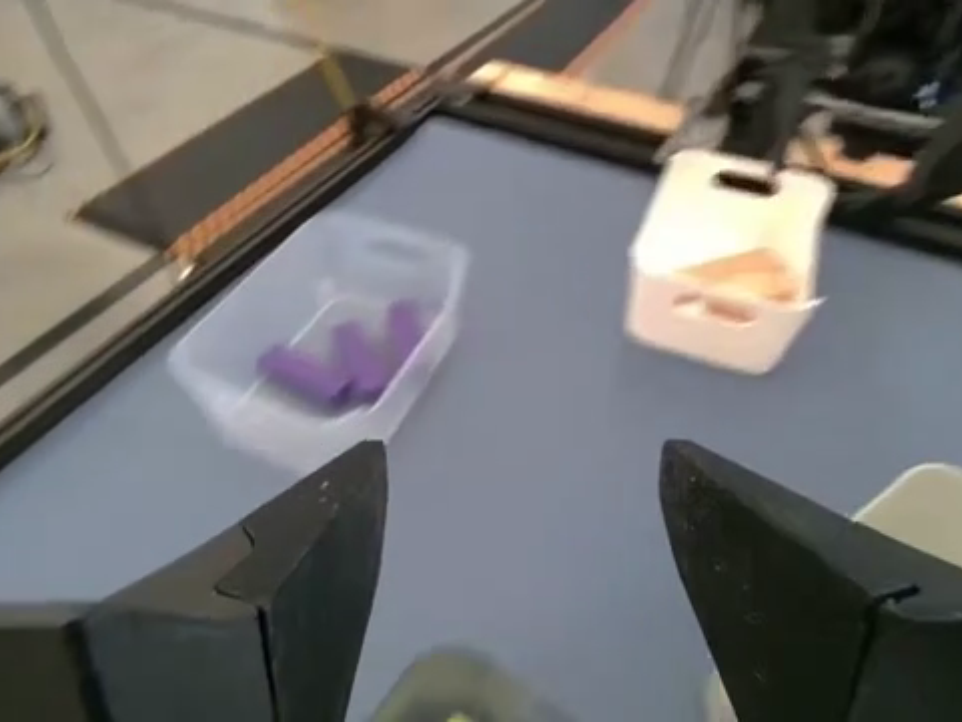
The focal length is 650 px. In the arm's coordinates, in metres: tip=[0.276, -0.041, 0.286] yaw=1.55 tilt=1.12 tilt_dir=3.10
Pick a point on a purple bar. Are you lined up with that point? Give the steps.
Purple bar: at (291, 368)
Spot straight below the gripper: below the picture
Error right in the picture: about -0.137 m
Error up in the picture: about 0.289 m
Picture right, in the arm's axes = (cos(yaw), sin(yaw)) = (cos(1.55), sin(1.55)) = (0.021, 1.000)
Picture up, in the arm's axes = (-sin(yaw), cos(yaw)) = (-1.000, 0.021)
Move = error right * picture right + error up * picture up = -0.137 * (0.021, 1.000) + 0.289 * (-1.000, 0.021) = (-0.292, -0.131) m
Target = tip + move = (0.276, -0.041) + (-0.292, -0.131) = (-0.016, -0.172) m
Distance to move = sqrt((-0.292)^2 + (-0.131)^2) = 0.320 m
Lined up (within 0.02 m)? 0.320 >= 0.02, so no
